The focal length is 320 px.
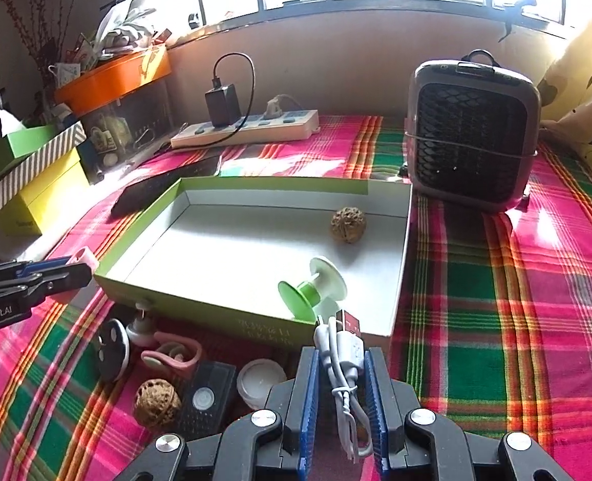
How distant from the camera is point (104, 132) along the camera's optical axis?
0.561 metres

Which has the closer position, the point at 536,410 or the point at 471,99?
the point at 536,410

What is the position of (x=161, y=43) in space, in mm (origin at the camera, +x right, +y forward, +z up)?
(-302, 542, 429)

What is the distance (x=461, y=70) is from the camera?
7.99 inches

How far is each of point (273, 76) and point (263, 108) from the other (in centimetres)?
7.4

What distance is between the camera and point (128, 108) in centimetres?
55.3

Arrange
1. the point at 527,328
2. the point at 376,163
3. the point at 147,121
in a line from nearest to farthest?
the point at 527,328
the point at 376,163
the point at 147,121

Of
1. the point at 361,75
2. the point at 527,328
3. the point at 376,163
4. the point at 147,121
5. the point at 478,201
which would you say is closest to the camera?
the point at 527,328

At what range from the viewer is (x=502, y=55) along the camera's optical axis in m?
0.377

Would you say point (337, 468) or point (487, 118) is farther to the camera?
point (487, 118)

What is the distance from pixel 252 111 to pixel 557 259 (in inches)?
23.88

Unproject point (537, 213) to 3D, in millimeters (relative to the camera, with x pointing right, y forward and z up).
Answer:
(239, 248, 35)

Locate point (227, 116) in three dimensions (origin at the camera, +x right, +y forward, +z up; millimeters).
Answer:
(-117, 487, 206)

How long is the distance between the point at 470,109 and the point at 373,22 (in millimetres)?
360

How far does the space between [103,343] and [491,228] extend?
32.5 cm

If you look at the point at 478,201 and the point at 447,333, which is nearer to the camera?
the point at 447,333

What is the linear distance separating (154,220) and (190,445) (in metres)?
0.268

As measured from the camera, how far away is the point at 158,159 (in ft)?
1.730

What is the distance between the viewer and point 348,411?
0.097 meters

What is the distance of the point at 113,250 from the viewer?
0.251 m

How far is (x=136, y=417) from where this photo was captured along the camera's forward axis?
0.144m

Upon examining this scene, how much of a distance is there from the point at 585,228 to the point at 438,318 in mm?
216

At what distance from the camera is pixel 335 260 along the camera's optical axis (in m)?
0.236
